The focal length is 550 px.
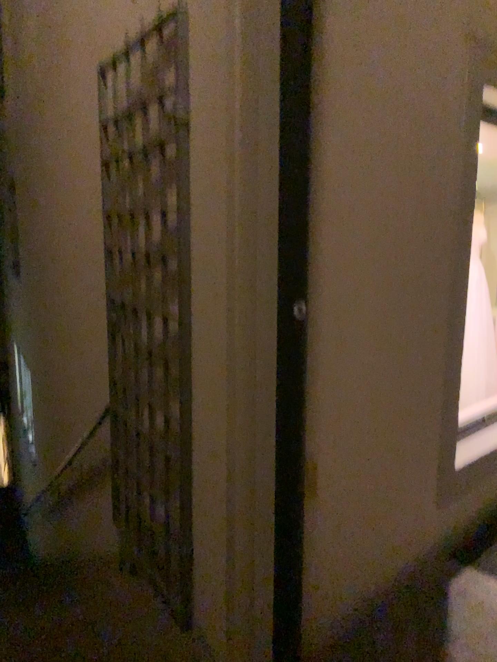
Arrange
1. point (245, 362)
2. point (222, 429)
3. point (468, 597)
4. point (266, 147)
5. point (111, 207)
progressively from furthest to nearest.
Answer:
1. point (111, 207)
2. point (468, 597)
3. point (222, 429)
4. point (245, 362)
5. point (266, 147)

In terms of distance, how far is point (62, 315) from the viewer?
4461 mm

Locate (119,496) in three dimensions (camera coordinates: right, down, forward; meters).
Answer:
(-0.67, 0.90, 2.86)

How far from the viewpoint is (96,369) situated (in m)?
4.15

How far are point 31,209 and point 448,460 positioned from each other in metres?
3.58

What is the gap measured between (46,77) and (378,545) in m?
3.93

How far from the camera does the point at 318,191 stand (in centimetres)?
167

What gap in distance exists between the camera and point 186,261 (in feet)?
5.76

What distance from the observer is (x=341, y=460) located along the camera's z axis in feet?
6.44

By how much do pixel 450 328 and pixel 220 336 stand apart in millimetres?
1276

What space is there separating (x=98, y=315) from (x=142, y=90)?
86.8 inches

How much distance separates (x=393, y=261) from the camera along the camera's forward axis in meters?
2.03

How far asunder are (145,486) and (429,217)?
1.64 meters

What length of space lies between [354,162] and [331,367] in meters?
0.67

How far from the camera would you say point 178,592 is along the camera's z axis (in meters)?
2.11

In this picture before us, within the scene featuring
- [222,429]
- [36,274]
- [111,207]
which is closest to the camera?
[222,429]

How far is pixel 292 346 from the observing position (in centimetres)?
153

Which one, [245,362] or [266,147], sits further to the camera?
[245,362]

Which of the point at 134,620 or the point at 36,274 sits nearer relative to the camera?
the point at 134,620

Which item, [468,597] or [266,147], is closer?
[266,147]

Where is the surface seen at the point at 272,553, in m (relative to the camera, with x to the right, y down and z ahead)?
(0.07, 0.69, 1.64)

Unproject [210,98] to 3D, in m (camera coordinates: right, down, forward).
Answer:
(-0.11, -0.63, 1.54)

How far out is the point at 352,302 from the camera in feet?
6.17
